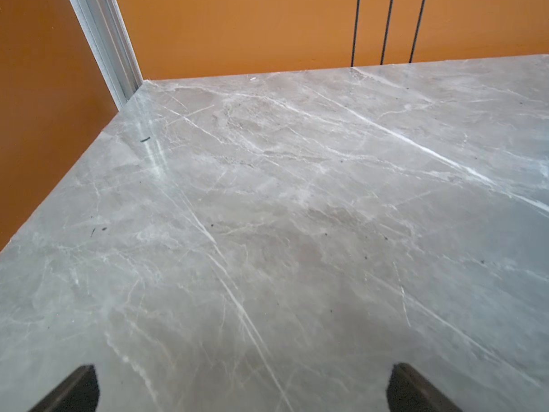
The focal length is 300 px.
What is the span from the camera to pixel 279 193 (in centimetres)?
26.0

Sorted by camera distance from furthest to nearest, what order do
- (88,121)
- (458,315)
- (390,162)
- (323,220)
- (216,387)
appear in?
(88,121) > (390,162) > (323,220) > (458,315) > (216,387)

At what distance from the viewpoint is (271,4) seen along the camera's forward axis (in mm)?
392

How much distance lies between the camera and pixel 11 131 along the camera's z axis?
29.1 centimetres

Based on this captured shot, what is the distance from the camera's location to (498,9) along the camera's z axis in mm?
379

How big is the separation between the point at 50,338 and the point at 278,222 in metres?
0.172

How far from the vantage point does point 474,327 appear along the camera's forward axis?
177 millimetres

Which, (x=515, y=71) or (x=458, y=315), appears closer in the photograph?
(x=458, y=315)

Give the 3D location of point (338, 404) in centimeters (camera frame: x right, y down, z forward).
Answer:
(3.1, 9.2, 15.3)

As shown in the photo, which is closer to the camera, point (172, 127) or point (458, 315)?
point (458, 315)

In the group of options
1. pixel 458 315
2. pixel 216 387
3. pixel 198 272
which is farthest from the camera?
pixel 198 272

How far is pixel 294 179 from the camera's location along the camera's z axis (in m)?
0.271

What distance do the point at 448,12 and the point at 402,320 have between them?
0.367m

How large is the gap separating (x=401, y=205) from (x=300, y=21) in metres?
0.283

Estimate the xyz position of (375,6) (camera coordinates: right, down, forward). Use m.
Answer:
(0.120, -0.227, 0.386)

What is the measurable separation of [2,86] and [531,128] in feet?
1.646

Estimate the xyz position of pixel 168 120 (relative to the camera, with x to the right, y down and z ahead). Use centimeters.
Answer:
(-13.1, -9.7, 36.1)

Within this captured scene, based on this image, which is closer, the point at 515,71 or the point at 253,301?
the point at 253,301

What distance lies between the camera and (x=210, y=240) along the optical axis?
0.230 meters

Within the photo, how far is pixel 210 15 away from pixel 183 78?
8.8 centimetres

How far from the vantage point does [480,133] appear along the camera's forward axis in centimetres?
29.4

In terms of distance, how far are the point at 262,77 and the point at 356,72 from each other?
0.401 feet

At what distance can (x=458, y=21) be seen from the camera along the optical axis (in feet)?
1.280
